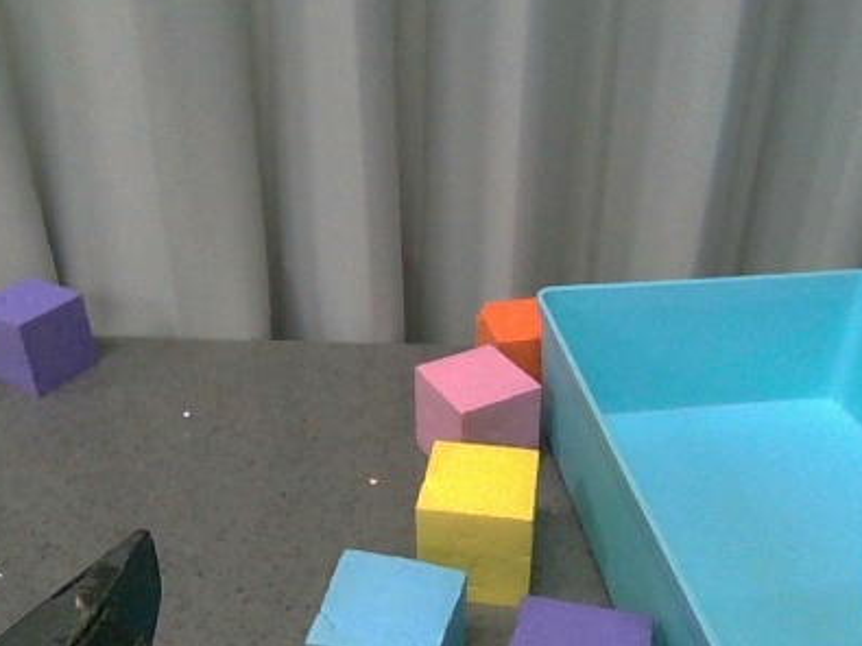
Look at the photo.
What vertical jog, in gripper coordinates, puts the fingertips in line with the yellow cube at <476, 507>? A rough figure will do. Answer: Shift 22 cm down.
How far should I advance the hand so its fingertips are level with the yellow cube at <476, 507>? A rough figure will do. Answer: 27 cm in the pointing direction.
